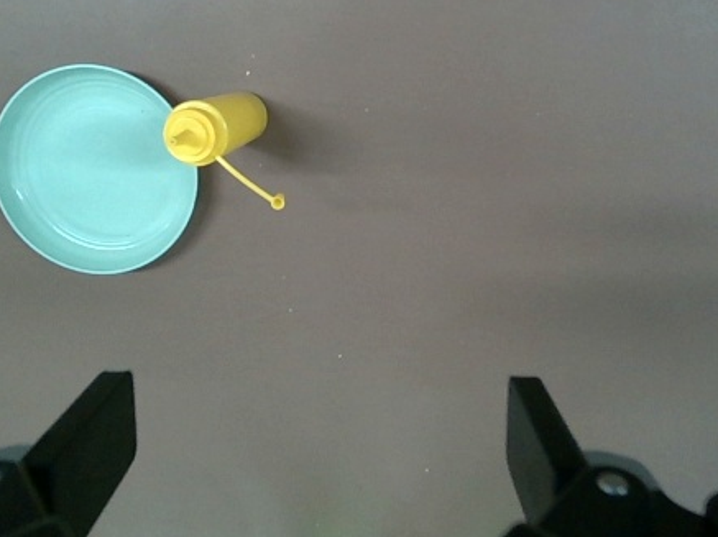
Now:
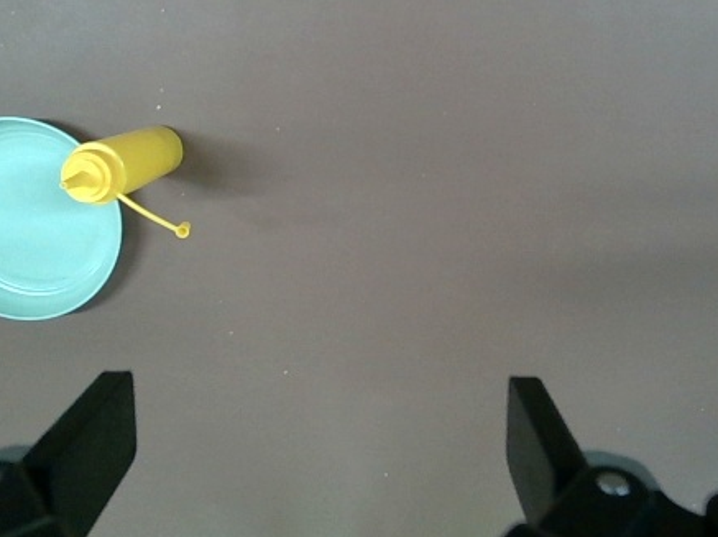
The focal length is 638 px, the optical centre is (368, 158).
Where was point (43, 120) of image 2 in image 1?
[130, 72]
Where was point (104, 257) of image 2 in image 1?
[173, 218]
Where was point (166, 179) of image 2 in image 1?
[248, 147]
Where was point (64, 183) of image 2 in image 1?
[172, 139]
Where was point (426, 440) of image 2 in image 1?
[472, 441]
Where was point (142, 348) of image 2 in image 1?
[201, 316]
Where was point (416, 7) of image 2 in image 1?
[525, 2]
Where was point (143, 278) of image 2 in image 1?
[209, 244]
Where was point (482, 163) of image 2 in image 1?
[569, 168]
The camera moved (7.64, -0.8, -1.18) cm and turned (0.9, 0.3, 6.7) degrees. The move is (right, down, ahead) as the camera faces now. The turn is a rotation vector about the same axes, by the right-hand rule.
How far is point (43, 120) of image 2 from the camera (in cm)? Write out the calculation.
Same point in image 1: (130, 72)
Lens distortion: small
With the camera's turn undone = (130, 72) rotated by (-0.9, -0.3, -6.7) degrees = (119, 111)
Parallax in x = 119 - 43 = 76 px
Pixels from centre = 119 - 368 = -249 px
Depth = (focal length · move right - pixels from centre · move ahead) / parallax = (638 · 7.64 - (-249) · (-1.18)) / 76 = (4874.32 - 293.82) / 76 = 4580.5 / 76 = 60.3 cm
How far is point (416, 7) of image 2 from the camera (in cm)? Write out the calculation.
Same point in image 1: (525, 2)
Lens distortion: small
With the camera's turn undone = (525, 2) rotated by (-0.9, -0.3, -6.7) degrees = (502, -4)
Parallax in x = 502 - 416 = 86 px
Pixels from centre = 502 - 368 = 134 px
Depth = (focal length · move right - pixels from centre · move ahead) / parallax = (638 · 7.64 - 134 · (-1.18)) / 86 = (4874.32 - (-158.12)) / 86 = 5032.44 / 86 = 58.5 cm
